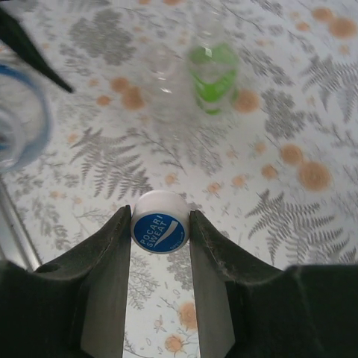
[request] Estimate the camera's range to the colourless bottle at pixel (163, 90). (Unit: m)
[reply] 0.344 metres.
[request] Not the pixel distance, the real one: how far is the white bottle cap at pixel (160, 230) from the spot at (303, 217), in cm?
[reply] 29.5 centimetres.
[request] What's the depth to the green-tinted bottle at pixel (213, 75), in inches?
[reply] 13.7 inches.
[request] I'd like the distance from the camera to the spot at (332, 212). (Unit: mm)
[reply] 377 millimetres.
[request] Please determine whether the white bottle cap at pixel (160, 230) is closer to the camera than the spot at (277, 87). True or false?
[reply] True.
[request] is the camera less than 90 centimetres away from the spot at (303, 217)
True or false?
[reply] True.
